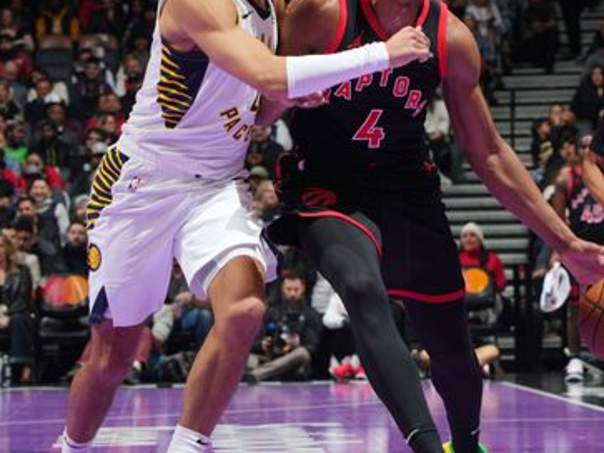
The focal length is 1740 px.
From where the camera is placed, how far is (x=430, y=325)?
225 inches

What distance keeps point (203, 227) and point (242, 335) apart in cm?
35

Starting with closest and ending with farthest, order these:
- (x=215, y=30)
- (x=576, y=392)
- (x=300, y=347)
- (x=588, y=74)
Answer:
(x=215, y=30) → (x=576, y=392) → (x=300, y=347) → (x=588, y=74)

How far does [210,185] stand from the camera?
17.3 ft

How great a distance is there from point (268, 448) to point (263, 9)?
151 inches

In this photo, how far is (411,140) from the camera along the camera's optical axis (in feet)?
18.4

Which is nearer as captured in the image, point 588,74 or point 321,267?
point 321,267

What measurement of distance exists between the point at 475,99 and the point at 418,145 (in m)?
0.24

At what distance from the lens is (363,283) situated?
513 cm

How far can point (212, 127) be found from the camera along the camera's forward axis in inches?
206

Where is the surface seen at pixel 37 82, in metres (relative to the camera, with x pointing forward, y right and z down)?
(18.49, -2.82, -1.53)

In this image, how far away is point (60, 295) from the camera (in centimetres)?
1515

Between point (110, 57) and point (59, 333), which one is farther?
point (110, 57)

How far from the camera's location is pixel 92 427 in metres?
5.49

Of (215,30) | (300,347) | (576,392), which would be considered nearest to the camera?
(215,30)

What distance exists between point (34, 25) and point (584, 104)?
6627 millimetres

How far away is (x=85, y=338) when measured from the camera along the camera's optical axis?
1519cm

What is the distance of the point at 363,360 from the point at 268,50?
3.24 feet

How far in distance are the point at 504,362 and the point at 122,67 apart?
6.01 metres

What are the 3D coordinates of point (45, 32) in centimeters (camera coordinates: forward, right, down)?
(2025, -299, -226)

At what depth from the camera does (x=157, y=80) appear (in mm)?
5264

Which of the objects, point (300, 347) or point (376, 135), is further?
point (300, 347)

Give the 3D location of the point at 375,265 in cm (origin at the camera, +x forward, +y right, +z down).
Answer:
(524, 22, 12)
